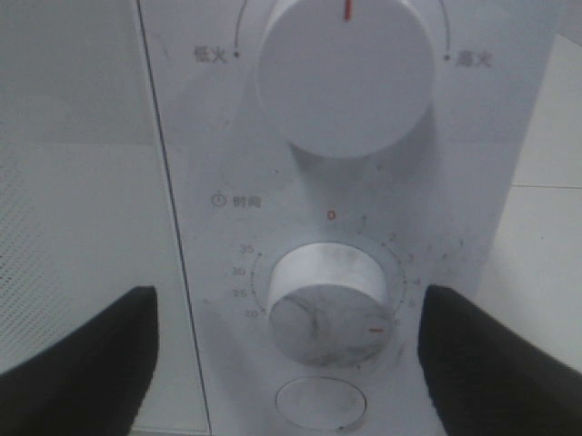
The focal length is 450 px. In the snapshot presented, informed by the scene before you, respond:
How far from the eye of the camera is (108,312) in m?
0.099

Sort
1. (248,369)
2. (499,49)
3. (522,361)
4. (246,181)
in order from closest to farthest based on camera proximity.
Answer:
(522,361), (499,49), (246,181), (248,369)

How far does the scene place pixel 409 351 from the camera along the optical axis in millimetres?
159

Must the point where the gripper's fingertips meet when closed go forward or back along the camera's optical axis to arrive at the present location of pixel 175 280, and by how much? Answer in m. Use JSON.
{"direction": "forward", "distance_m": 0.028}

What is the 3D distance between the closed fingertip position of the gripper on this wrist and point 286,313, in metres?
0.008

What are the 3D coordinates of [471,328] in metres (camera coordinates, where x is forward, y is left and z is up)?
(0.094, -0.037, -0.026)

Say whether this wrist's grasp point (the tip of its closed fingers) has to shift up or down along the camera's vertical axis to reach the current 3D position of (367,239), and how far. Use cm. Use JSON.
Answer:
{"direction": "up", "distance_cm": 2.0}

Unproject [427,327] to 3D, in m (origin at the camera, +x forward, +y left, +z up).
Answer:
(0.116, -0.035, -0.032)

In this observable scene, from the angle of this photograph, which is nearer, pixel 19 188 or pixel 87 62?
pixel 87 62

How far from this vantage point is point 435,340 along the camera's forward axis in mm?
111

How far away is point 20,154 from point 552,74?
28.69 inches

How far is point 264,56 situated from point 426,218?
6.6 centimetres

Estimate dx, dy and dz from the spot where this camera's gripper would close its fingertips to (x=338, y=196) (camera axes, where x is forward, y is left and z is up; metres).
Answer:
(0.005, -0.013, 0.032)

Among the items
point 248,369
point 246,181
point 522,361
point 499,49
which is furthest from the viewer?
point 248,369

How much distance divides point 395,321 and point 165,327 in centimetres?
8.0

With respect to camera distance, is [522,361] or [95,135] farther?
[95,135]

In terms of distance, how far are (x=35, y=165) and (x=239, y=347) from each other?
0.089 m

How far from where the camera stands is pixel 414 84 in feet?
0.300

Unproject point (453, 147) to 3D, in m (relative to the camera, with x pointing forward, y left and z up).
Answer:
(0.116, -0.041, 0.014)

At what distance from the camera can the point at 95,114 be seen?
0.388 feet

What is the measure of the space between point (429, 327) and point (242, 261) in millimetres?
58

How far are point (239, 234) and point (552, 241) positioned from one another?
11.70 inches

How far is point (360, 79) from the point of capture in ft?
0.299

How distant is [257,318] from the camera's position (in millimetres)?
155

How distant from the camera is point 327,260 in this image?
0.425 feet

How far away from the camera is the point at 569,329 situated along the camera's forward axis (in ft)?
0.893

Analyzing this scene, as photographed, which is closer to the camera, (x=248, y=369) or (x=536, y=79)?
(x=536, y=79)
